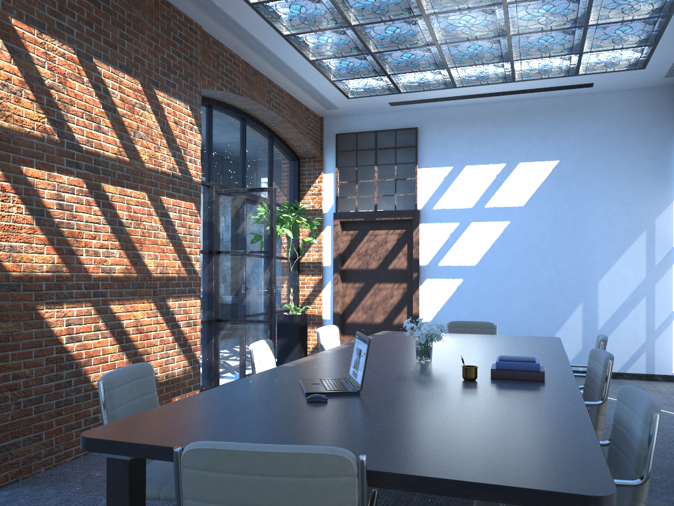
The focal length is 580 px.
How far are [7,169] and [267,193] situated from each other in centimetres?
340

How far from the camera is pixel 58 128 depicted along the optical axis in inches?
168

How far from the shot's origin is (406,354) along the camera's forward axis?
4434mm

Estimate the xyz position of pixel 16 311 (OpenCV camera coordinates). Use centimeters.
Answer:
(-216, 24, 393)

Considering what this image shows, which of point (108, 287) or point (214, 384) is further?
point (214, 384)

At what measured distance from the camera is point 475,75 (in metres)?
7.55

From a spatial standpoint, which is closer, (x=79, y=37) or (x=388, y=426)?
(x=388, y=426)

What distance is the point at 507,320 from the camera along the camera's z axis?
8.58 m

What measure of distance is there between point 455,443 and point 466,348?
2.81 meters

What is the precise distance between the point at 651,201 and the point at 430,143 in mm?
3206

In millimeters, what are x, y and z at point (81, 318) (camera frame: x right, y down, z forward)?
(-1966, 324, 4483)

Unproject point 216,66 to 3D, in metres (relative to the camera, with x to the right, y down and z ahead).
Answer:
(-1.32, -2.30, 6.42)

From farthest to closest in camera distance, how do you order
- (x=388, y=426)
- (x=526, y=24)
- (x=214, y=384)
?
(x=214, y=384) → (x=526, y=24) → (x=388, y=426)

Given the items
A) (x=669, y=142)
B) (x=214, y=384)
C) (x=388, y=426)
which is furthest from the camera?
(x=669, y=142)

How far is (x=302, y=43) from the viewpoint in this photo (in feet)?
21.5

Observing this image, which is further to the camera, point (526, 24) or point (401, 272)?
point (401, 272)

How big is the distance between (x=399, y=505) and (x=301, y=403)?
1328 millimetres

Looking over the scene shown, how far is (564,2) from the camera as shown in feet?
18.2

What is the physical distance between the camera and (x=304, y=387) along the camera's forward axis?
2.96 m

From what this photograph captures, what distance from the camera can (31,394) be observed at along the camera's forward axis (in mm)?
4048

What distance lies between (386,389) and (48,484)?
2487 mm

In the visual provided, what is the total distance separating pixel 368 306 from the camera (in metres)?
9.33

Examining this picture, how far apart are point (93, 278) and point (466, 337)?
3422 mm
